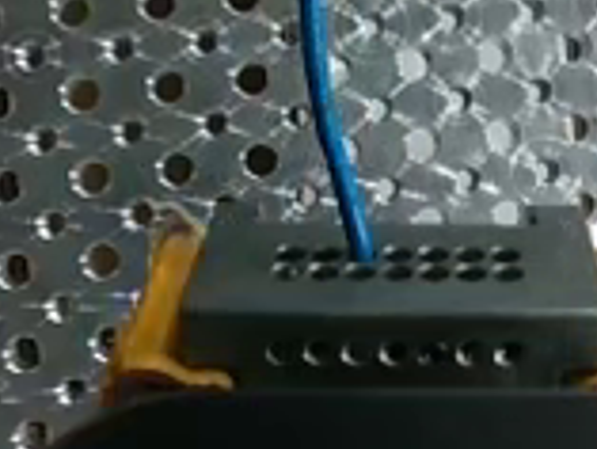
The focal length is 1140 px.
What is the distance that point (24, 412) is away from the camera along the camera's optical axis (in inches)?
10.96

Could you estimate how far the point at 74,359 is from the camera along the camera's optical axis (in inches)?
10.92

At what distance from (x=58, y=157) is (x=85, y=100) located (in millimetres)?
15

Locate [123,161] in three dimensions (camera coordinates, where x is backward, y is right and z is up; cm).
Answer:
(-27.3, -4.1, 1.5)

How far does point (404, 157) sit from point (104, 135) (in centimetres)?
7.1

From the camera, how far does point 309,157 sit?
273 millimetres

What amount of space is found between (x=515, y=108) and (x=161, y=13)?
0.09m

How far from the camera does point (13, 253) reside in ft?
0.90

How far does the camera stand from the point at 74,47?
0.890 feet

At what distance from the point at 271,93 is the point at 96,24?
0.04 meters

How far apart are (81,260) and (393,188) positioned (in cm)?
7.6

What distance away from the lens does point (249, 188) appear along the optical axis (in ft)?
0.90

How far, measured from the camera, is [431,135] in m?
0.27

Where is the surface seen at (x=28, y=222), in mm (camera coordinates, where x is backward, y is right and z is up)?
(-275, -63, 1)

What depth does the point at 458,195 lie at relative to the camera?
0.906ft

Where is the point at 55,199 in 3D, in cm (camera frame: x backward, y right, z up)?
(-27.4, -5.7, 0.6)

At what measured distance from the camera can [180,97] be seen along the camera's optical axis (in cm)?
27.3
